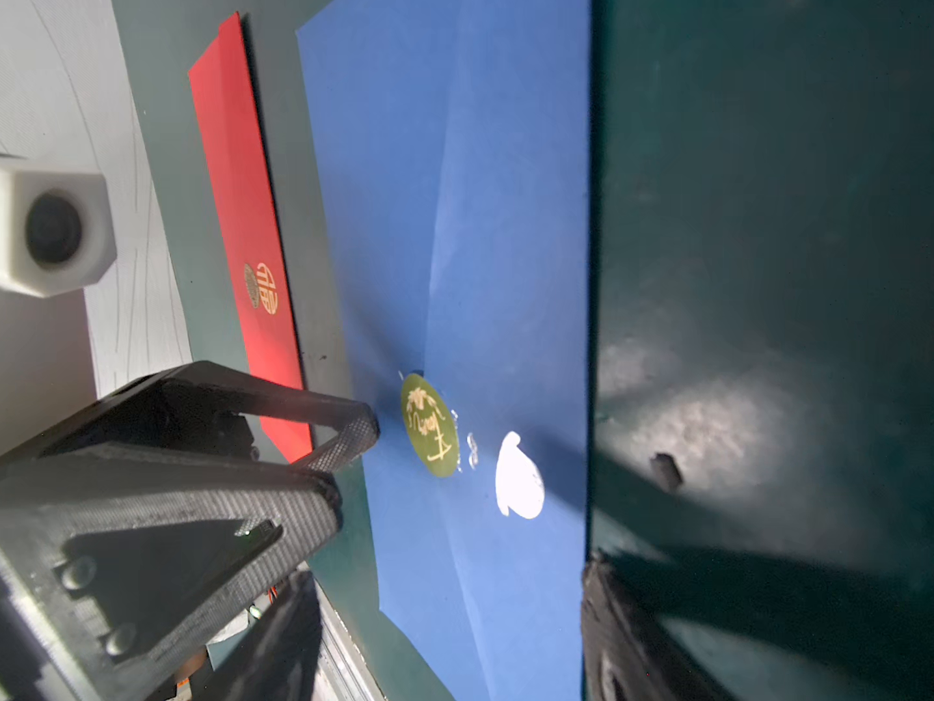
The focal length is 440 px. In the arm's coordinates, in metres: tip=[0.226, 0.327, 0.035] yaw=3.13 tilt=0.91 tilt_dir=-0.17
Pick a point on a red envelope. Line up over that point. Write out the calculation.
Red envelope: pixel (220, 84)
Where the gripper would land: (526, 541)
Gap right in the image: about -0.204 m
Gap up in the image: about 0.123 m
Image right, in the arm's axes = (cos(yaw), sin(yaw)) = (cos(3.13), sin(3.13)) = (-1.000, 0.012)
Image up, in the arm's axes = (-sin(yaw), cos(yaw)) = (-0.012, -1.000)
Move = gap right * image right + gap up * image up = -0.204 * (-1.000, 0.012) + 0.123 * (-0.012, -1.000) = (0.203, -0.125) m
Goal = tip + move = (0.226, 0.327) + (0.203, -0.125) = (0.429, 0.202) m
Distance to move = sqrt(0.203^2 + (-0.125)^2) = 0.238 m
Already lined up (within 0.02 m)? 0.238 >= 0.02, so no
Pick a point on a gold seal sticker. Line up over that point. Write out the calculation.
Gold seal sticker: pixel (428, 417)
Where the gripper would land: (526, 541)
Gap right in the image: about -0.039 m
Gap up in the image: about 0.017 m
Image right, in the arm's axes = (cos(yaw), sin(yaw)) = (cos(3.13), sin(3.13)) = (-1.000, 0.012)
Image up, in the arm's axes = (-sin(yaw), cos(yaw)) = (-0.012, -1.000)
Move = gap right * image right + gap up * image up = -0.039 * (-1.000, 0.012) + 0.017 * (-0.012, -1.000) = (0.039, -0.017) m
Goal = tip + move = (0.226, 0.327) + (0.039, -0.017) = (0.265, 0.310) m
Distance to move = sqrt(0.039^2 + (-0.017)^2) = 0.043 m
Already lined up (within 0.02 m)? 0.043 >= 0.02, so no
